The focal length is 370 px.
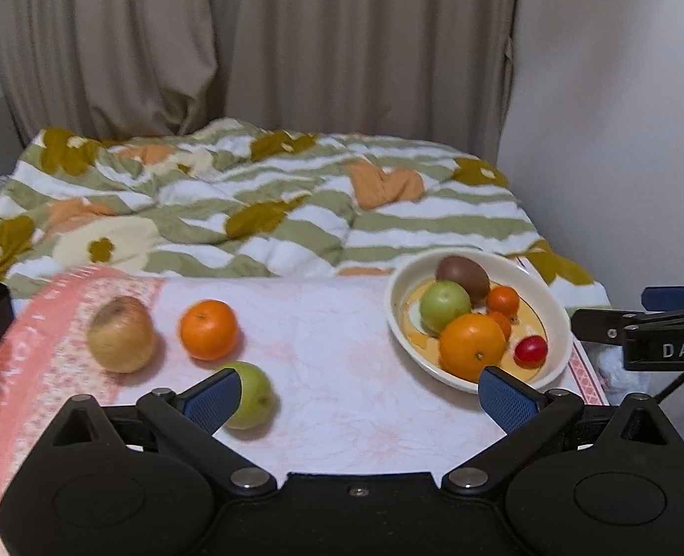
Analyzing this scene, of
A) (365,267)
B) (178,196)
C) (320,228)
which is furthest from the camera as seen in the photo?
(178,196)

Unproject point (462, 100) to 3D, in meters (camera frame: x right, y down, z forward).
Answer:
(0.481, -0.725, 1.330)

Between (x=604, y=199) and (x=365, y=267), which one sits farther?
(x=604, y=199)

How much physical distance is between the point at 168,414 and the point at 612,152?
1.010 metres

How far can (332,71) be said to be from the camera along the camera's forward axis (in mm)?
1265

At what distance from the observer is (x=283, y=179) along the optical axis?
38.21 inches

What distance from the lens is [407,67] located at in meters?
1.240

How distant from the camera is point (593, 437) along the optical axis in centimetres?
8.0

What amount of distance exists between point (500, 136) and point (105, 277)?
1387 millimetres

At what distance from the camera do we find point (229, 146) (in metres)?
1.109

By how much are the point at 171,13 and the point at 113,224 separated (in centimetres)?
81.4

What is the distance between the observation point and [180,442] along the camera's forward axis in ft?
0.238

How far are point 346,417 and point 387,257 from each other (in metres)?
0.498

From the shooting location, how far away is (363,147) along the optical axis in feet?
3.947

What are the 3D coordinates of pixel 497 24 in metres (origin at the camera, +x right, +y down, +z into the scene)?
(0.560, -0.948, 1.049)

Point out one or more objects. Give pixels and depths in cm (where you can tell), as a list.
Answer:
- pale apple (122, 334): 27.8 cm
- green fruit (250, 395)

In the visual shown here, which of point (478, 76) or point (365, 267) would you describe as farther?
point (478, 76)

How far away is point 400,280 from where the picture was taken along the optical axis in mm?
382
